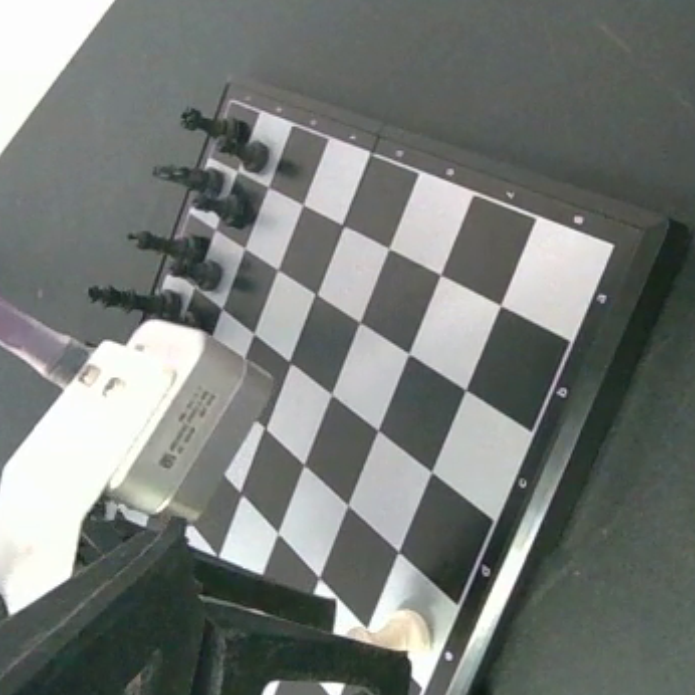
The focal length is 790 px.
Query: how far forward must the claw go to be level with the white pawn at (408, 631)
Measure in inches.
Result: Roughly 4.5 inches
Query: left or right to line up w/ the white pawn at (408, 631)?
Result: Left
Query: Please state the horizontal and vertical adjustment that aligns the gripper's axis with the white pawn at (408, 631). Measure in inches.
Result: Left 0.9 inches and down 5.6 inches
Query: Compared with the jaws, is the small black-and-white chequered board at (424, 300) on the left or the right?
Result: Left
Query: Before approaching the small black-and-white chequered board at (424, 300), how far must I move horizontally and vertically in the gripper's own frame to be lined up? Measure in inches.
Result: Left 0.8 inches and down 2.2 inches
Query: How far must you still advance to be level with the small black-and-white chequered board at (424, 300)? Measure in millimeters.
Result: Roughly 190 millimeters
